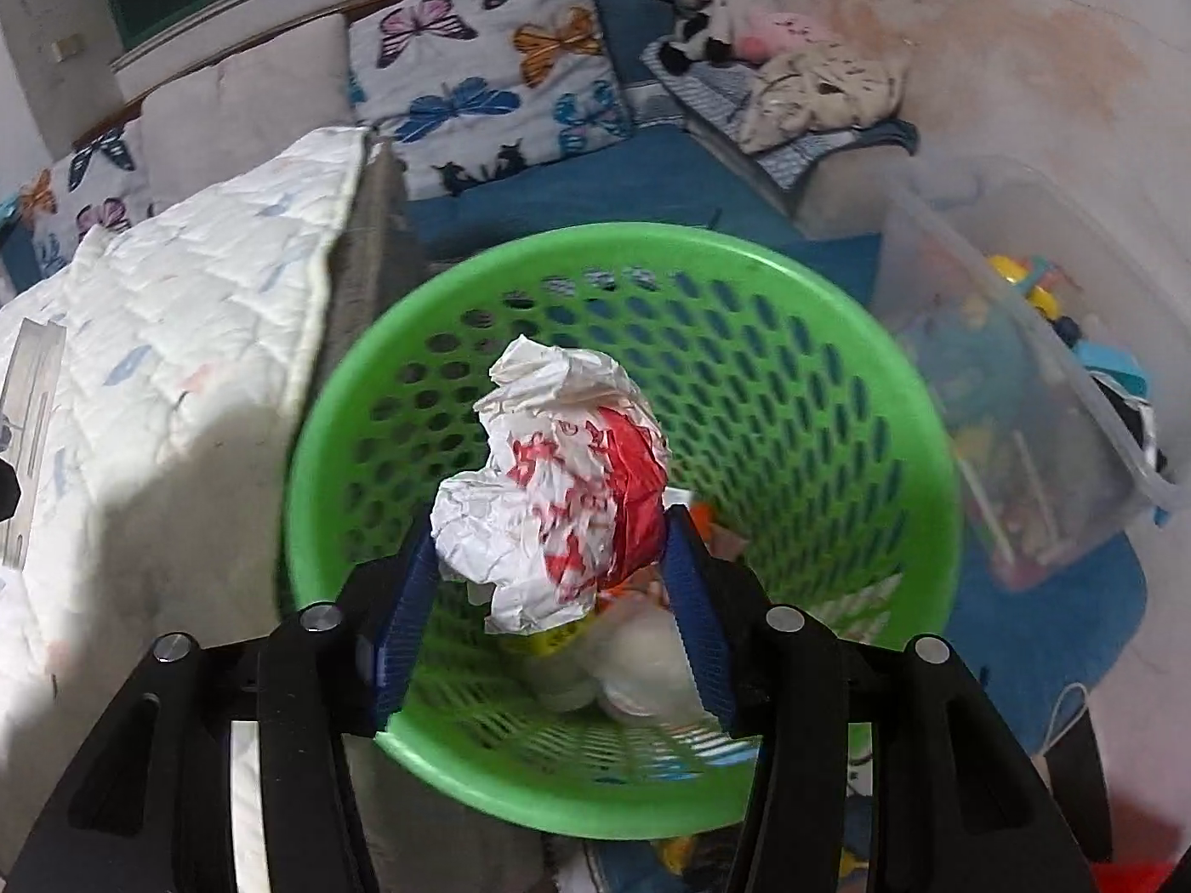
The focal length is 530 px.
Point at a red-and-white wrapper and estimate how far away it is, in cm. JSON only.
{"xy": [562, 512], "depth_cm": 9.6}
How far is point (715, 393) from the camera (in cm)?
31.8
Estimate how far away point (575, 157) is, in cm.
107.3
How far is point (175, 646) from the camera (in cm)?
6.1
